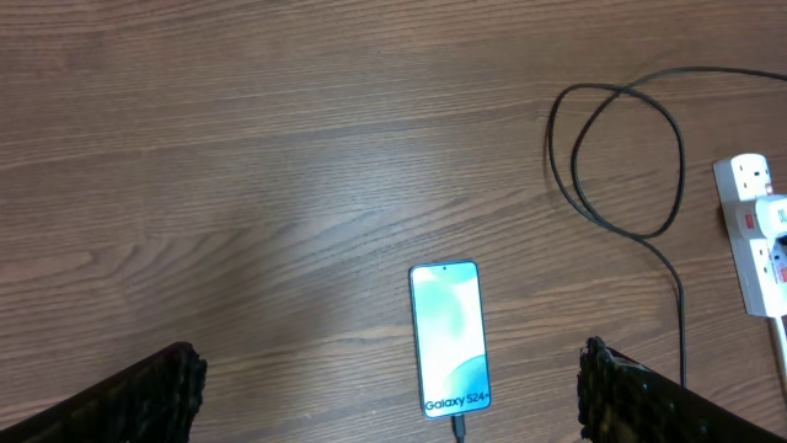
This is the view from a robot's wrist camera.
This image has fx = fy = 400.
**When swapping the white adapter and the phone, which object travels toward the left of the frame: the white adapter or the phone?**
the white adapter

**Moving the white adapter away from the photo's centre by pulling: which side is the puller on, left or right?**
right

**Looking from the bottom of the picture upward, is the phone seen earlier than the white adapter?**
yes

